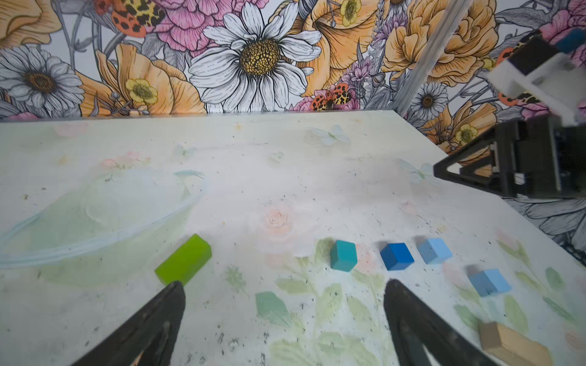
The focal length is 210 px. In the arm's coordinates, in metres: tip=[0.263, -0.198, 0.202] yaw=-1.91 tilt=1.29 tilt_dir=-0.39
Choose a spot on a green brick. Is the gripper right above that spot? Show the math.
Green brick: at (184, 259)
Where the gripper would land: (249, 363)
Gap right in the picture ≈ -0.094 m
Gap up in the picture ≈ 0.088 m
Picture right, in the arm's axes = (cos(yaw), sin(yaw)) = (cos(-1.91), sin(-1.91)) = (-0.333, -0.943)
Picture up, in the arm's axes = (-sin(yaw), cos(yaw)) = (0.943, -0.333)
Move = gap right × picture right + gap up × picture up = -0.094 × (-0.333, -0.943) + 0.088 × (0.943, -0.333) = (0.114, 0.059) m
Goal = tip + move = (0.263, -0.198) + (0.114, 0.059) = (0.377, -0.139) m
Length of the move = √(0.114² + 0.059²) = 0.128 m
Lined up (within 0.02 m)? 0.128 ≥ 0.02, so no
